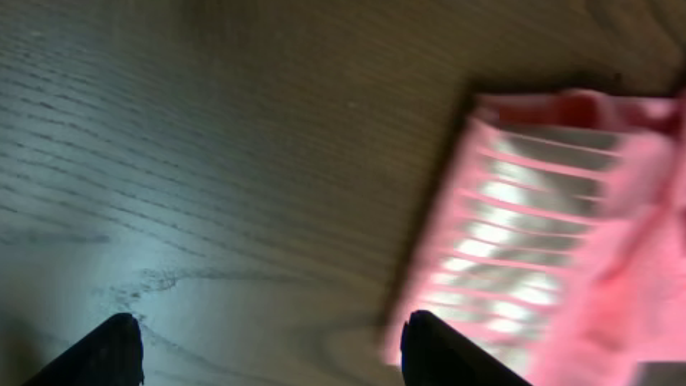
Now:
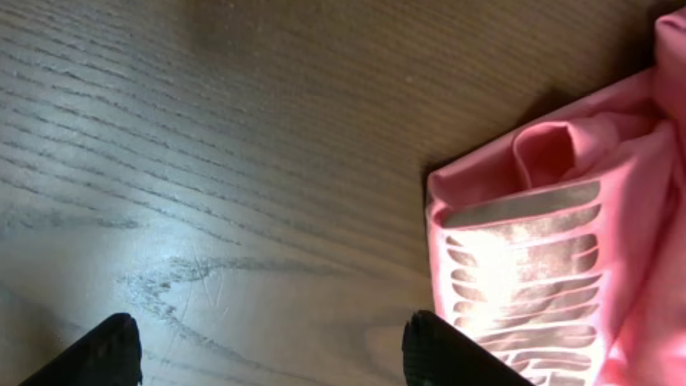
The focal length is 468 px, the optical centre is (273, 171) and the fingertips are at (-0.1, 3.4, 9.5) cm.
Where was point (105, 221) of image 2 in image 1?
[79, 237]
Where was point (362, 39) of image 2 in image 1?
[306, 71]
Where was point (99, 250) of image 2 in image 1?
[73, 264]
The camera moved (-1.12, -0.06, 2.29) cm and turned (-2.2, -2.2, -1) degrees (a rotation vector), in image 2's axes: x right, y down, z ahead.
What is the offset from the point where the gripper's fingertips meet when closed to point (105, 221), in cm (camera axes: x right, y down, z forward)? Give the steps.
Same point in image 1: (79, 237)
Lens distortion: small
Without the rotation = (79, 237) rotated by (2.2, 2.2, 1) degrees = (100, 215)
Disparity in y = 215 - 221 = -6 px, too small to triangulate
Estimated depth: about 20.1 cm
Right of the camera = (x - centre x) * depth / focal length = (105 - 273) * 20.1 / 468 = -7.2 cm
Down from the camera = (y - centre y) * depth / focal length = (221 - 171) * 20.1 / 468 = 2.1 cm
Offset = (right, down, depth) - fingertips = (-7.2, 2.1, 20.1) - (-0.1, 3.4, 9.5) = (-7.1, -1.3, 10.6) cm
Between the fingers? no
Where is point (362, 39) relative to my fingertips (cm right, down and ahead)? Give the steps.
Same point in image 1: (306, 71)
Lens distortion: small
Without the rotation = (306, 71) rotated by (2.2, 2.2, 1) degrees = (326, 52)
Disparity in x = 326 - 362 = -36 px
Pixels from centre = 326 - 273 = 53 px
Depth = (focal length * move right - pixels from centre * move ahead) / disparity = (468 * (-1.12) - 53 * 2.29) / (-36) = (-524.16 - 121.37) / (-36) = -645.53 / (-36) = 17.9 cm
Right of the camera = (x - centre x) * depth / focal length = (362 - 273) * 17.9 / 468 = 3.4 cm
Down from the camera = (y - centre y) * depth / focal length = (39 - 171) * 17.9 / 468 = -5.0 cm
Offset = (right, down, depth) - fingertips = (3.4, -5.0, 17.9) - (-0.1, 3.4, 9.5) = (3.5, -8.4, 8.4) cm
Between the fingers? no
